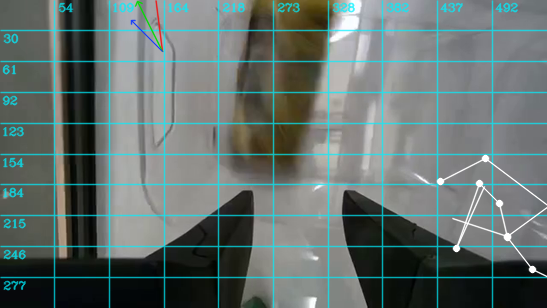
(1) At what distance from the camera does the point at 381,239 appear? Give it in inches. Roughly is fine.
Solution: Roughly 3 inches.
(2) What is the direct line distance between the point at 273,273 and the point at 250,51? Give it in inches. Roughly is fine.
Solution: Roughly 9 inches.
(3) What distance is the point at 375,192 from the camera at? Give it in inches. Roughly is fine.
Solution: Roughly 10 inches.
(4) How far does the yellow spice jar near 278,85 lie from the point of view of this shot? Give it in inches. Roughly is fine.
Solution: Roughly 10 inches.
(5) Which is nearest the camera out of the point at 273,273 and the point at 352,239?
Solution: The point at 352,239.
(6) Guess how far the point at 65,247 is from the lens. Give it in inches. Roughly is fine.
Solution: Roughly 11 inches.
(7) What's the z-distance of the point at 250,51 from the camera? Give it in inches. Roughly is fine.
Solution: Roughly 9 inches.
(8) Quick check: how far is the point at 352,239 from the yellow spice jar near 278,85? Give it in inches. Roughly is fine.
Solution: Roughly 7 inches.
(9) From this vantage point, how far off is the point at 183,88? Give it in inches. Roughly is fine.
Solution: Roughly 10 inches.
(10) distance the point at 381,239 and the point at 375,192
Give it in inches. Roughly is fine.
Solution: Roughly 8 inches.
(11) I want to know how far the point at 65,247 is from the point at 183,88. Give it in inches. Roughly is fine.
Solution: Roughly 8 inches.
